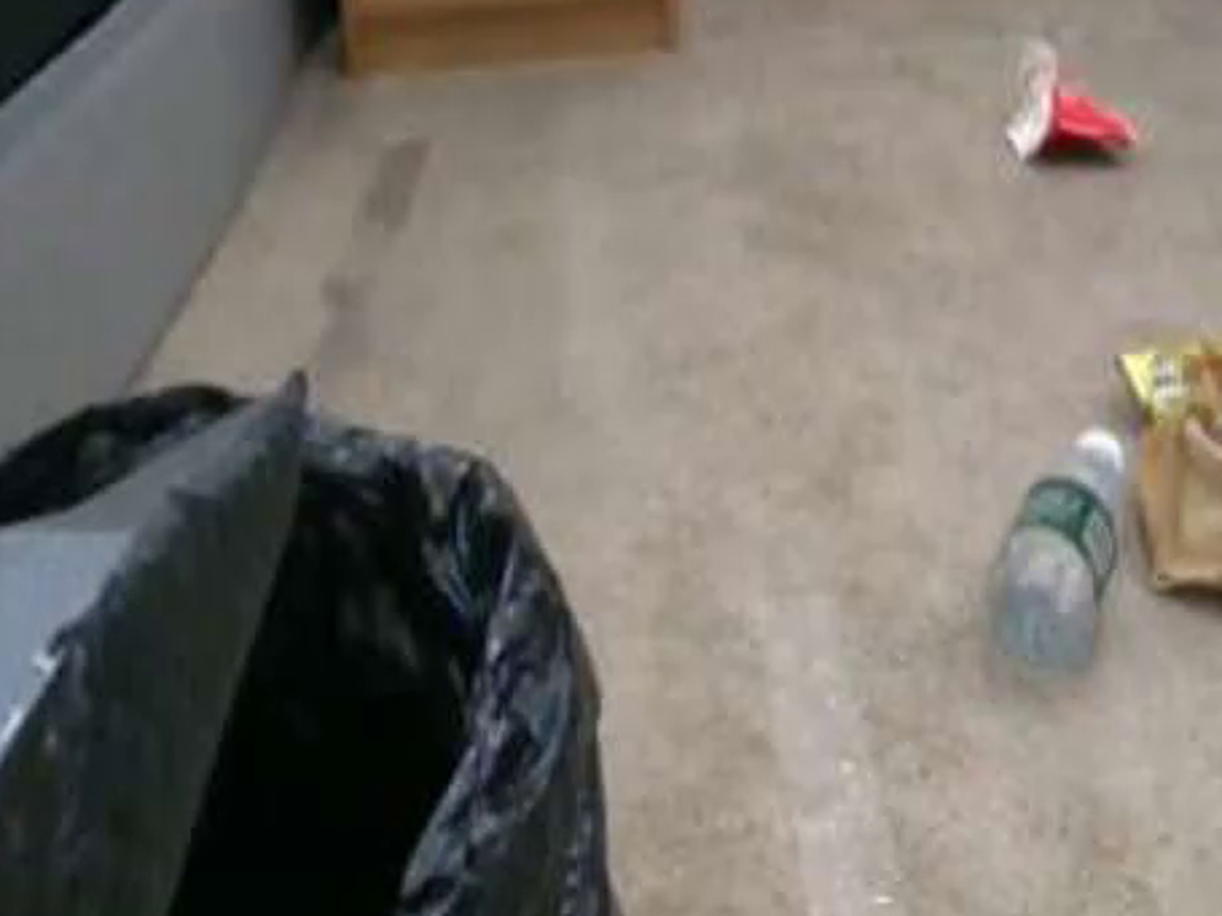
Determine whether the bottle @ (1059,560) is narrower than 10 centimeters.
Yes.
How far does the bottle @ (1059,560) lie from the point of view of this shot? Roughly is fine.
Around 69 centimeters.
